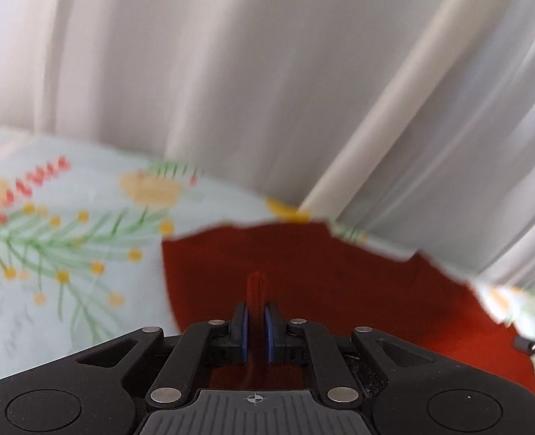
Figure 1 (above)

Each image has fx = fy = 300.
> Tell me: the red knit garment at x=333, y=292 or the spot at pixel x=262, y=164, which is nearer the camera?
For the red knit garment at x=333, y=292 versus the spot at pixel x=262, y=164, closer to the camera is the red knit garment at x=333, y=292.
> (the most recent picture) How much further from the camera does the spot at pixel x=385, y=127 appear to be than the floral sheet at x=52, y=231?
The depth of the spot at pixel x=385, y=127 exceeds that of the floral sheet at x=52, y=231 by 10.4 cm.
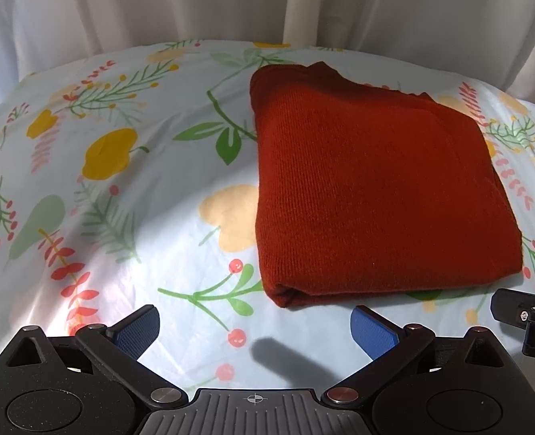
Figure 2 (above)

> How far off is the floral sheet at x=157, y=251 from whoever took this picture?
The floral sheet at x=157, y=251 has a depth from the camera of 23.9 cm.
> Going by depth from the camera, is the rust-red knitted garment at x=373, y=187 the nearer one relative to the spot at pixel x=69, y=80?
yes
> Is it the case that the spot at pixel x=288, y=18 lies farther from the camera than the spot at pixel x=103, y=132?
yes
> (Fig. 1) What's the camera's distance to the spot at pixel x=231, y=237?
The photo places the spot at pixel x=231, y=237 at a depth of 28.0 cm.
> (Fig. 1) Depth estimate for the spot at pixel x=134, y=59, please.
The camera sees the spot at pixel x=134, y=59 at a depth of 28.5 cm.
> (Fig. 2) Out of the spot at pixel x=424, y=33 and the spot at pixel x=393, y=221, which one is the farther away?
Of the spot at pixel x=424, y=33 and the spot at pixel x=393, y=221, the one with the larger depth is the spot at pixel x=424, y=33.
